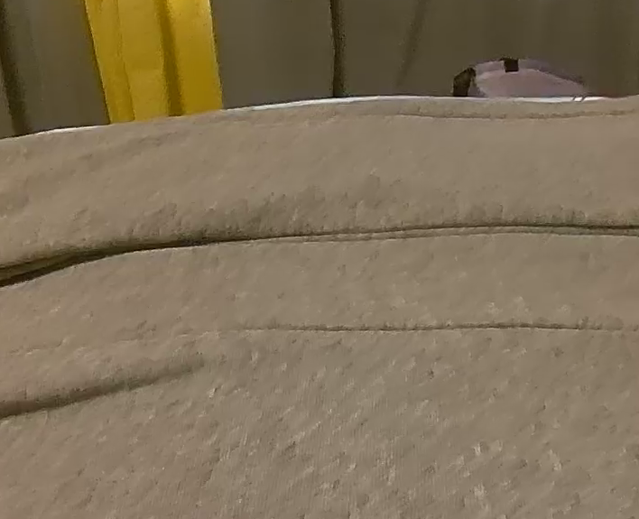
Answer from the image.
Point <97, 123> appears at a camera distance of 1260 mm.
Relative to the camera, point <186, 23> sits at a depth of 1150 mm.
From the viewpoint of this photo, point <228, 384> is 269 mm away.
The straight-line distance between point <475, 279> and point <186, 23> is 985 mm.
